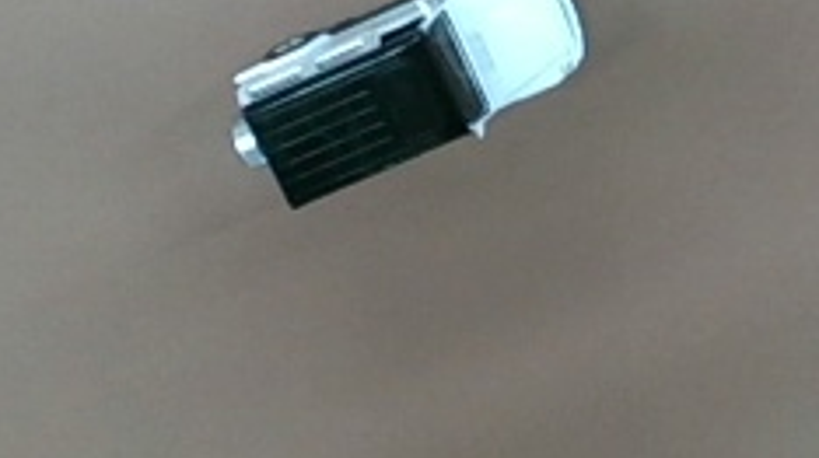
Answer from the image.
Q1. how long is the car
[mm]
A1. 134

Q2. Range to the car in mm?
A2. 470

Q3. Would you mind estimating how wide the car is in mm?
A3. 55

